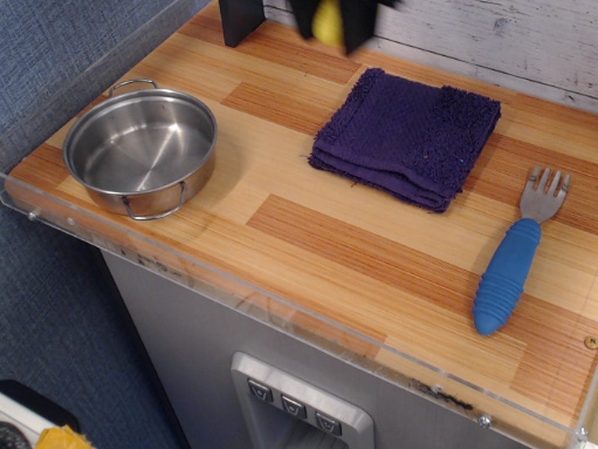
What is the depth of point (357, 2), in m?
0.398
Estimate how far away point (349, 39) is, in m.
0.417
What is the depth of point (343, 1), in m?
0.400
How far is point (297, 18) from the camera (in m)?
0.437
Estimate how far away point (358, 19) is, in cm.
40.6
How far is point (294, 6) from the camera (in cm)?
43.3
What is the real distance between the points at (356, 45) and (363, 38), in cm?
1.3
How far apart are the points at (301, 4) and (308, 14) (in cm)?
1.0
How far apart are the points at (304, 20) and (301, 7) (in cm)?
1.0
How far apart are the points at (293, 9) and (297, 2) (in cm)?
0.9
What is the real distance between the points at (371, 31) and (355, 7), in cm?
3.6
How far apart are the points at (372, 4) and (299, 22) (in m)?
0.050
